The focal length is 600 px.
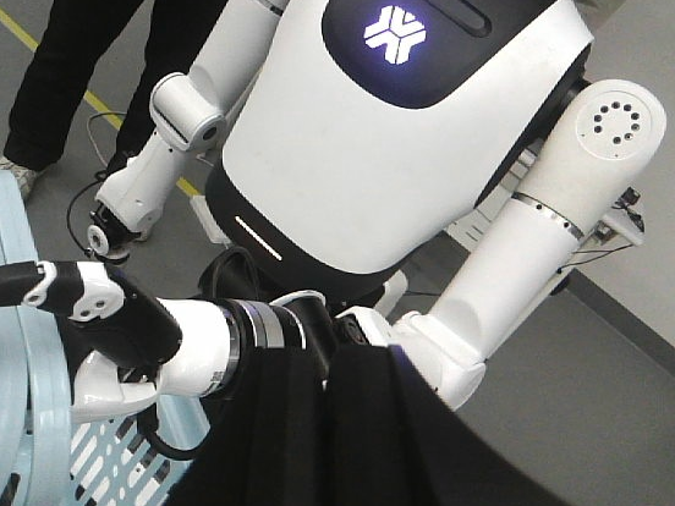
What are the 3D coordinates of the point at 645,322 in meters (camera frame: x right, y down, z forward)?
(1.674, 0.375, 3.361)

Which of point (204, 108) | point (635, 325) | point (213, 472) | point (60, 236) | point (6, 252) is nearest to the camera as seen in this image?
point (213, 472)

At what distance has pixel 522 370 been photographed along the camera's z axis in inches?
100.65

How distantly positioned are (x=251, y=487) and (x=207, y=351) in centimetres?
24.4

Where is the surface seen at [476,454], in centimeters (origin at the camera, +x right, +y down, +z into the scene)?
(1.9, 2.8, 8.5)

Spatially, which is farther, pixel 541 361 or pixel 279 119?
pixel 541 361

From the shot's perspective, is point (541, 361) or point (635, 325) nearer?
point (541, 361)

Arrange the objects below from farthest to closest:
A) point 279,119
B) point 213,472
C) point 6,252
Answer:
point 279,119 > point 6,252 > point 213,472

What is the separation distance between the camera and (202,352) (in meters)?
0.315

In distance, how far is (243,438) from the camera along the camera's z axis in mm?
91

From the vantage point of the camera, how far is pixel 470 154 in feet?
1.937

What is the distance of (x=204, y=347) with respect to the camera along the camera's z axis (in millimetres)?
317

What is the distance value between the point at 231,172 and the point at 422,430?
0.620 metres

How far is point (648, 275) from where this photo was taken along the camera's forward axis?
3267mm

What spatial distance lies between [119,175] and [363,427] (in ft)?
2.836

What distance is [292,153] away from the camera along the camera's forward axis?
2.078 ft

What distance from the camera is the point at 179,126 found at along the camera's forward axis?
804 millimetres

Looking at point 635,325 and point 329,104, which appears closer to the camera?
point 329,104

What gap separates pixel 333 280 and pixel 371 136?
17.2 cm

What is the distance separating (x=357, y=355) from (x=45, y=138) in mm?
1721

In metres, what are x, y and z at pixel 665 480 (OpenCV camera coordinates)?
(1.321, 0.918, 2.509)

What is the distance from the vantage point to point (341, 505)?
0.263 ft

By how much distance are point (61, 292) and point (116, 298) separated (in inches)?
0.99
